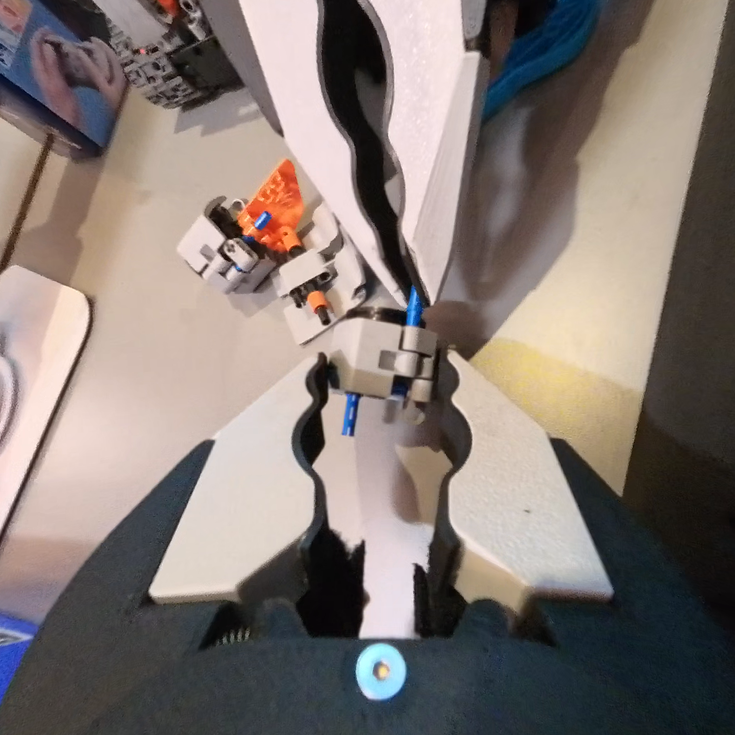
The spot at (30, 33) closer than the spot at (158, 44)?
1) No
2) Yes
1

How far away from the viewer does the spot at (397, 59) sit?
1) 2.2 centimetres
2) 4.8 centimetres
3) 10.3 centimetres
3

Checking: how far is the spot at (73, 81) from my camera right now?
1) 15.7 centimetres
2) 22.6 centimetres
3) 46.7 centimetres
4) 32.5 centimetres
4

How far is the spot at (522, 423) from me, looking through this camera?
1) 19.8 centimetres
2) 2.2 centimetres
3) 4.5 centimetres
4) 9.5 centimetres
4

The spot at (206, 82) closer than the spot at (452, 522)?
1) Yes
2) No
2

